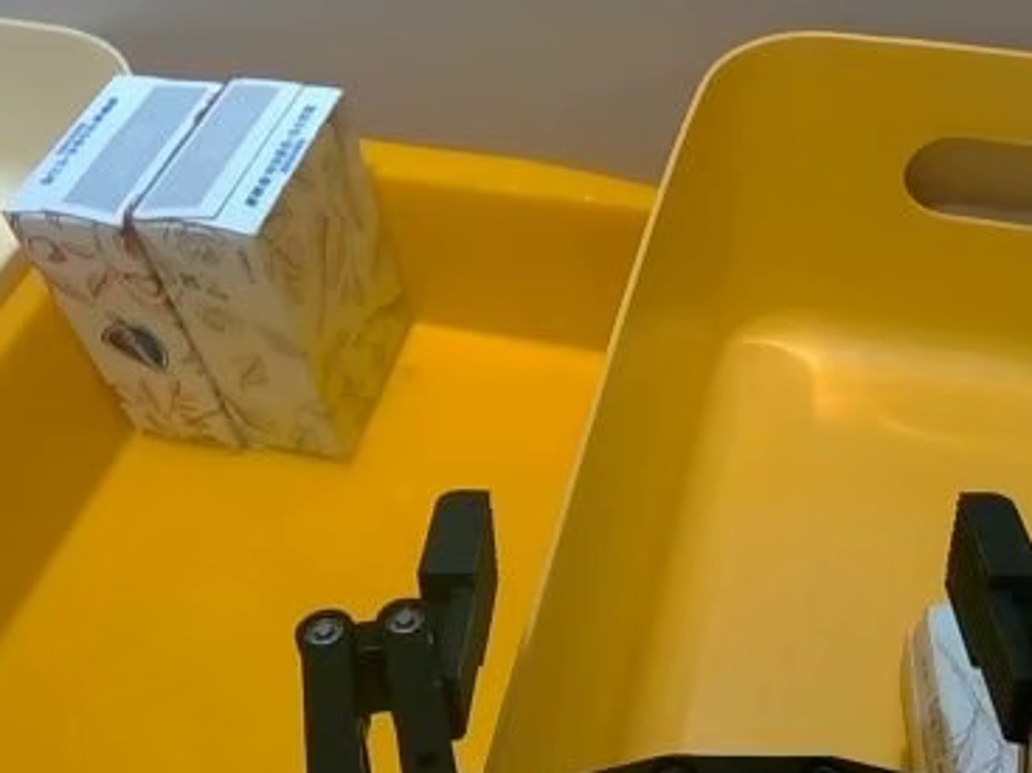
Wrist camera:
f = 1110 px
(1) Whats the length of the floral white carton at (262, 229)
[cm] Digits only.
Solution: 11.1
